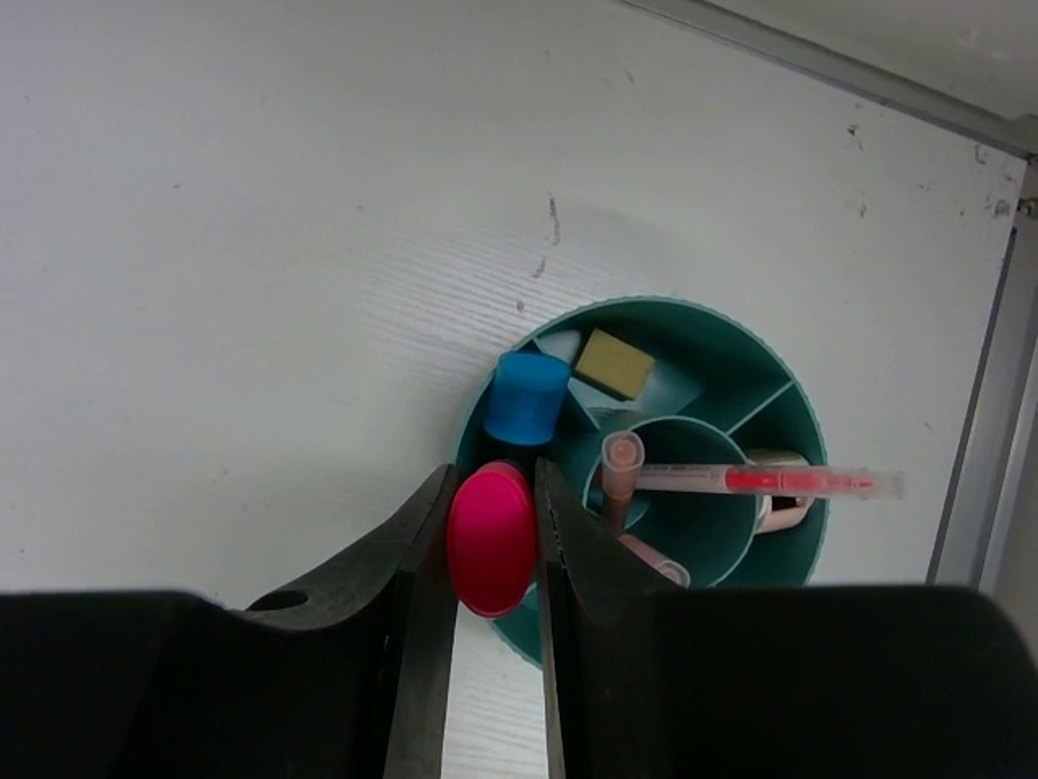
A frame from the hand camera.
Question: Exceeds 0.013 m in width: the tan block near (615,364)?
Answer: Yes.

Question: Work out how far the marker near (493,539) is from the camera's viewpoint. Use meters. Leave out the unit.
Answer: 0.123

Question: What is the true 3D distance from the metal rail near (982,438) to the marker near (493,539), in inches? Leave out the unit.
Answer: 15.1

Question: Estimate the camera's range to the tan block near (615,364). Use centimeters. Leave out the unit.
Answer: 28.8

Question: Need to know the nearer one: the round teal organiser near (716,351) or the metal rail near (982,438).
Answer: round teal organiser

